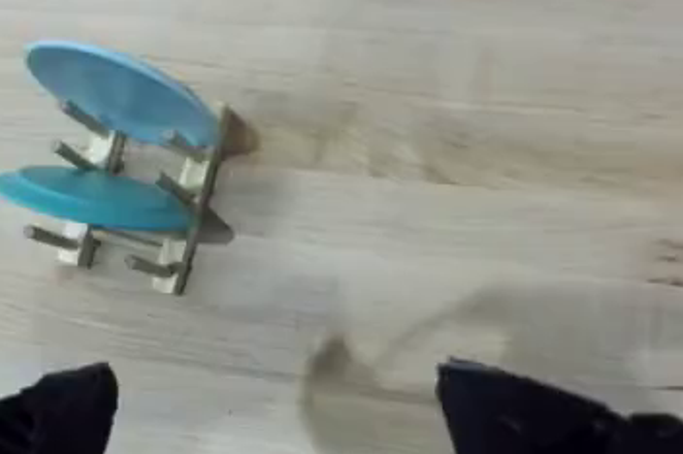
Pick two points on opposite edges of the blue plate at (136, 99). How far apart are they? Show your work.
Physical span ~ 10.7 cm
Edges: (30, 51), (215, 136)
Apparent span = sqrt((215 - 30)**2 + (136 - 51)**2) = 204 px
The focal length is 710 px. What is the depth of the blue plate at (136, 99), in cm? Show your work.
Depth = focal length * physical span / apparent span = 710 * 10.7 / 204 = 37.2 cm
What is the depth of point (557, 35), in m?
0.42
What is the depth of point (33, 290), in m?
0.49
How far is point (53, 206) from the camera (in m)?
0.36
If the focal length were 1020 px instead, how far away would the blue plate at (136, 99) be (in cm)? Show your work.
Depth = focal length * physical span / apparent span = 1020 * 10.7 / 204 = 53.5 cm
